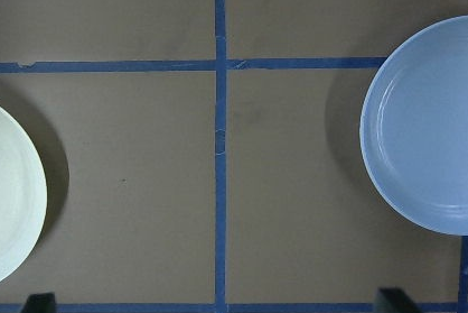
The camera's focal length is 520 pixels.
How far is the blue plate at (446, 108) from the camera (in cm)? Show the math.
Real size ≈ 19.2 cm
Edges: (445, 20), (445, 232)
Size in pixels = 232 - 20 = 212 px
Depth = focal length · real size / size in pixels = 520 · 19.2 / 212 = 47.1 cm
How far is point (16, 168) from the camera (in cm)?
49.6
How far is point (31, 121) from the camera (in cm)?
50.0
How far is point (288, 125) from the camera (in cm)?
49.5
